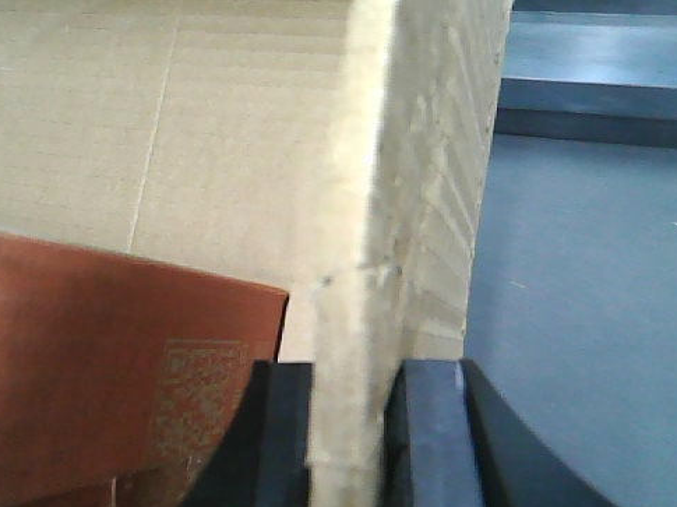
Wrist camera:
(1) Checking: how far is the large cardboard box at pixel <124, 106> from the orange-red printed carton at pixel <98, 370>? In metres, please.
Solution: Roughly 0.197 m.
(2) Checking: how far is the spot at pixel <466, 155> from the spot at pixel <275, 335>? In metres, please.
Solution: Roughly 0.152 m.
(3) Checking: how far is the spot at pixel <638, 386> from the spot at pixel <427, 99>? In metres, please.
Solution: Roughly 0.554 m.
(4) Checking: how far is the spot at pixel <28, 446> from the spot at pixel <603, 166>? In metres, please.
Solution: Roughly 0.668 m.
